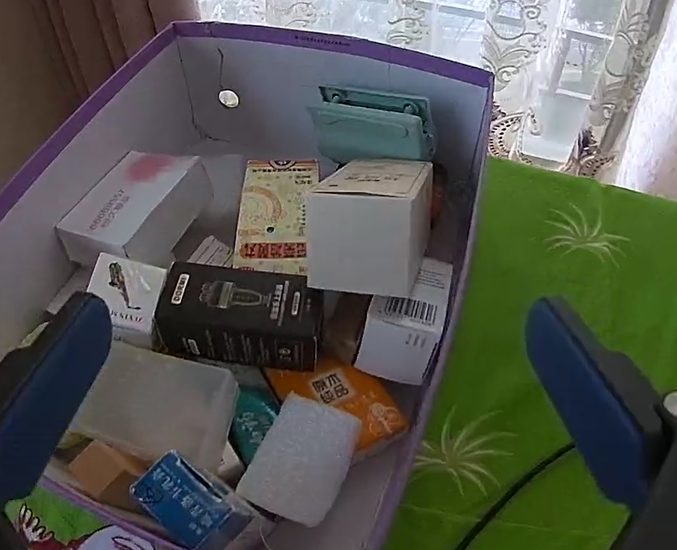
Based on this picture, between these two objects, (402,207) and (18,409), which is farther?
(402,207)

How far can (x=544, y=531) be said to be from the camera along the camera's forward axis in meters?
0.239

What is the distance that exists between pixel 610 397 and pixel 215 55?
0.349m

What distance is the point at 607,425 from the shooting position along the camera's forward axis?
0.251ft

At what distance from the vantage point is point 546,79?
2.280 ft

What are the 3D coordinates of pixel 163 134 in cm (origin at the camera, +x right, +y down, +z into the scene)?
(-13.7, -10.6, 35.9)

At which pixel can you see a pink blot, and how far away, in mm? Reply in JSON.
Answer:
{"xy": [146, 166], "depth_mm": 306}

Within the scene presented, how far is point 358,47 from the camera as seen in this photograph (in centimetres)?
30.3

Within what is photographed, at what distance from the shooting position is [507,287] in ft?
1.080

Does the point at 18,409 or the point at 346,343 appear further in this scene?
the point at 346,343

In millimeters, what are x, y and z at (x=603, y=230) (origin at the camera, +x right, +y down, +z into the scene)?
(208, -25, 352)

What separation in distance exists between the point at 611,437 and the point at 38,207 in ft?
0.971

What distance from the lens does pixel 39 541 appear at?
228 millimetres

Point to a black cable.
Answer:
(475, 528)

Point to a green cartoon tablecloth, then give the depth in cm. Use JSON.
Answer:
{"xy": [652, 301], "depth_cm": 31.5}

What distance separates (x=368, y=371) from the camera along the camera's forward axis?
25.8cm

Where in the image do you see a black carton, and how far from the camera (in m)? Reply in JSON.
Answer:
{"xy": [244, 313], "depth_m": 0.241}

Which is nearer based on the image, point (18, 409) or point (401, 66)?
point (18, 409)

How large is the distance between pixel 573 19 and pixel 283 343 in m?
0.641

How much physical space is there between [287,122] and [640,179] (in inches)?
28.67

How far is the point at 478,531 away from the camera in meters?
0.243

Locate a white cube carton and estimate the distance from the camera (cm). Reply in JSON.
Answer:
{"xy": [369, 228], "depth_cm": 23.3}
